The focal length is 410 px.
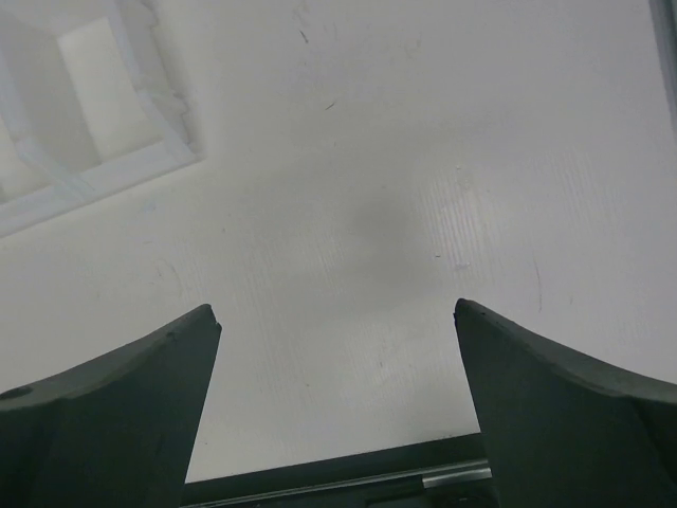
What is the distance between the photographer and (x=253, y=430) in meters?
0.445

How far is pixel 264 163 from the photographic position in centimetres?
41.0

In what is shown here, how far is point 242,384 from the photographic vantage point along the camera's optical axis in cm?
43.8

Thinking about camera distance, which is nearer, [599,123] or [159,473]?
[159,473]

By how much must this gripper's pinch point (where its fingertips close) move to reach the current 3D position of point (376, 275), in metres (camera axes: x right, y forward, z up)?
(0.041, 0.259, 0.002)

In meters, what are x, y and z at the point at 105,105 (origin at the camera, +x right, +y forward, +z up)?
(-0.238, 0.417, 0.160)

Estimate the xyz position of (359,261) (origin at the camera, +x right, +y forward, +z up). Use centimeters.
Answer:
(2.2, 40.9, -0.1)

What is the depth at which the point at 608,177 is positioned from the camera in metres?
0.385

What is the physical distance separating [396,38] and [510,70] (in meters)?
0.114

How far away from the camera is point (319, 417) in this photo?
1.424 feet

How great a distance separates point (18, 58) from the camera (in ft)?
1.190

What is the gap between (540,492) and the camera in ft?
0.288

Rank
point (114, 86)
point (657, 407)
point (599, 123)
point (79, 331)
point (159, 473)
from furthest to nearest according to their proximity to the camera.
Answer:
point (79, 331)
point (114, 86)
point (599, 123)
point (159, 473)
point (657, 407)

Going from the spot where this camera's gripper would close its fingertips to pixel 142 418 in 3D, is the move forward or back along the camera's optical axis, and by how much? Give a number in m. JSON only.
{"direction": "back", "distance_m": 0.058}

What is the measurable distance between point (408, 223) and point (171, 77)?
0.279 m

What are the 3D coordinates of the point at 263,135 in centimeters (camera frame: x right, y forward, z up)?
(-7.3, 40.8, 12.4)

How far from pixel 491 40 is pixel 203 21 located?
0.283 m

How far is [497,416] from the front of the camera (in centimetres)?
11.0

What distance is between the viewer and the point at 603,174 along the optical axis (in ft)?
1.264

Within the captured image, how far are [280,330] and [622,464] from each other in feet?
1.240

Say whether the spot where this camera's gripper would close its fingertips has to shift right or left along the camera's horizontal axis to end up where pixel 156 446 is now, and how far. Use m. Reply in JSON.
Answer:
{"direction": "left", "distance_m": 0.042}

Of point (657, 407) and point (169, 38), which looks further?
point (169, 38)

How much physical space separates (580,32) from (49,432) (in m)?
0.486

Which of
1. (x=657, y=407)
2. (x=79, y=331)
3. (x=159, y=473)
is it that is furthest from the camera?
(x=79, y=331)

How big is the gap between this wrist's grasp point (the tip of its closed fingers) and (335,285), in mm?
263

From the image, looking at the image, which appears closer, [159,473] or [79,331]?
[159,473]

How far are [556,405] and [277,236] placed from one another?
354mm
